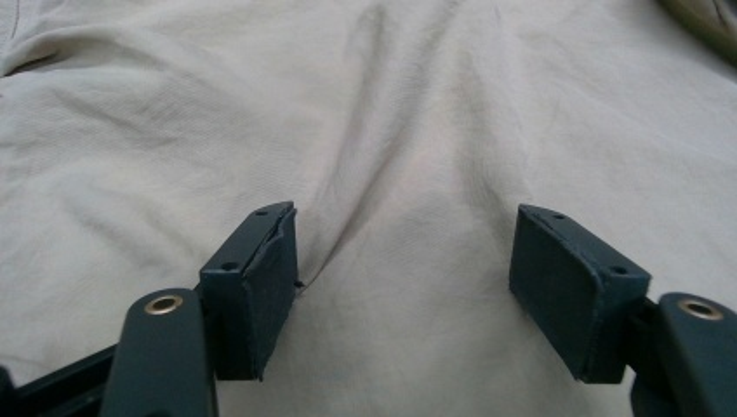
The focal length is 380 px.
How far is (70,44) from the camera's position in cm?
18.3

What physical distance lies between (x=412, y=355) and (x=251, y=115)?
12.0cm

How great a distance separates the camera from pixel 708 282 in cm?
13.0

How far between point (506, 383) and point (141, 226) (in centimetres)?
14.0

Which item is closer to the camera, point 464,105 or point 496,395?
point 496,395

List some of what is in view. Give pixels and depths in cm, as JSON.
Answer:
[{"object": "cloth", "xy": [400, 138], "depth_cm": 16.2}]

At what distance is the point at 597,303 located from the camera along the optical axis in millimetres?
71

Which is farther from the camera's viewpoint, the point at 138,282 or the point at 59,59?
the point at 59,59

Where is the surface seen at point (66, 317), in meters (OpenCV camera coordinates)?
(-0.094, 0.034, 0.117)

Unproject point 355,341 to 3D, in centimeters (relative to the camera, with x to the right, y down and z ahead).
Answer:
(-0.5, 4.6, 13.0)

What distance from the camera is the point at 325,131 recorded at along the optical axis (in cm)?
16.5

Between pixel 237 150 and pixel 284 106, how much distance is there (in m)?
0.029

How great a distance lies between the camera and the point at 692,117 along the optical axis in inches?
6.23

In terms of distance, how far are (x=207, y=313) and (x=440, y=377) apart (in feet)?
0.272

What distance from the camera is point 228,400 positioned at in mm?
105

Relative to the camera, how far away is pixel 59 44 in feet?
0.597

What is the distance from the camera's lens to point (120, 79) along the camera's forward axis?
17.1cm

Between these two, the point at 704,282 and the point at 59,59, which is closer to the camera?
the point at 704,282
